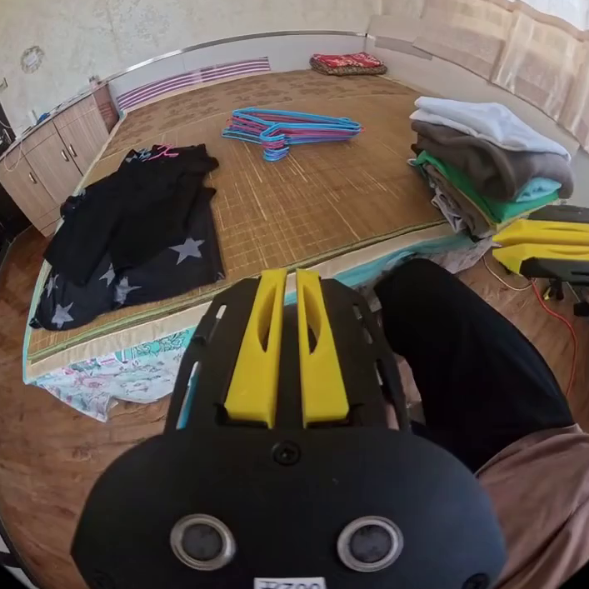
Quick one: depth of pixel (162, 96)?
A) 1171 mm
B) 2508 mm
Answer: A
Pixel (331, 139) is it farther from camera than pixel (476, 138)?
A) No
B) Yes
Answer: B
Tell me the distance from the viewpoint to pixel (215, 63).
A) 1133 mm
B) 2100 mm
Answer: A
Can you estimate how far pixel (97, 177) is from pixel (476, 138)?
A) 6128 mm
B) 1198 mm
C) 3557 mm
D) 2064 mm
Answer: B
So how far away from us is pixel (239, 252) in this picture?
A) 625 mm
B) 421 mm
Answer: B
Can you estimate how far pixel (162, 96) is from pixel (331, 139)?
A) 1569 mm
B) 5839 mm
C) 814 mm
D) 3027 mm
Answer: A
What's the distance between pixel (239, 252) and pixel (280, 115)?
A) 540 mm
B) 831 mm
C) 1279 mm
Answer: A
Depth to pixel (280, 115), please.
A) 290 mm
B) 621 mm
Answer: B
